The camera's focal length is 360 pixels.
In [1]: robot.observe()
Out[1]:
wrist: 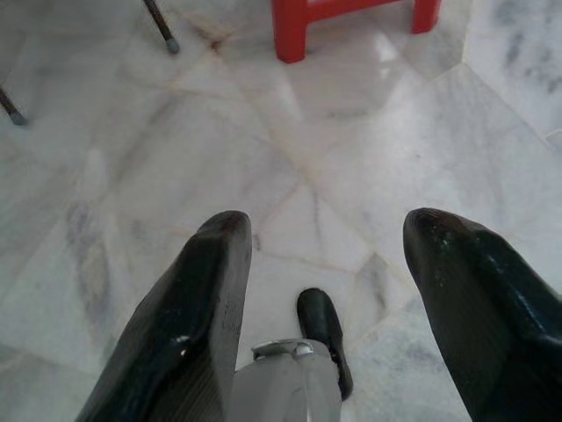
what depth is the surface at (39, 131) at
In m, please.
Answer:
0.852
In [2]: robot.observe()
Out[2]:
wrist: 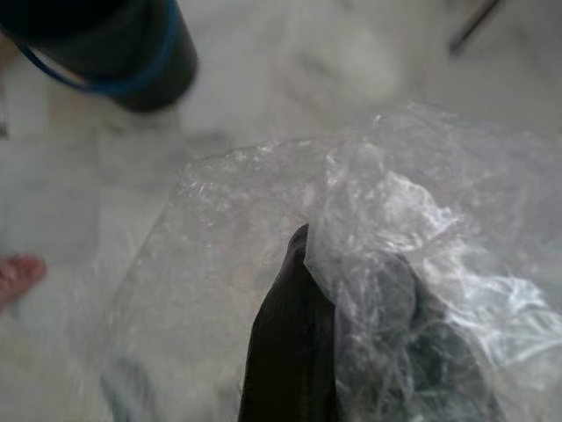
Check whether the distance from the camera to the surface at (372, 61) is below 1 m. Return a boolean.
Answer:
true
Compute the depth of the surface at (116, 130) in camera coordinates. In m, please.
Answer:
0.812
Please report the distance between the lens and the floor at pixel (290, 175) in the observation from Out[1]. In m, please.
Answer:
0.709
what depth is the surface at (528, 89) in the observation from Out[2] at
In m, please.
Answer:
0.758
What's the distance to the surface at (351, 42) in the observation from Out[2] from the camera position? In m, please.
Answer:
0.783
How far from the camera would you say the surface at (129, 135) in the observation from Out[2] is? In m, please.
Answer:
0.806
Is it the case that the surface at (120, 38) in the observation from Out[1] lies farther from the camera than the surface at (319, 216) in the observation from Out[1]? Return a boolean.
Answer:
true
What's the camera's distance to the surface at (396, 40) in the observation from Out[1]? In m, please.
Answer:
0.748
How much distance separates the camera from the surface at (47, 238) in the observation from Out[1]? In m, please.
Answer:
0.776
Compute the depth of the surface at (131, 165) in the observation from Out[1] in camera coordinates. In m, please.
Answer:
0.788
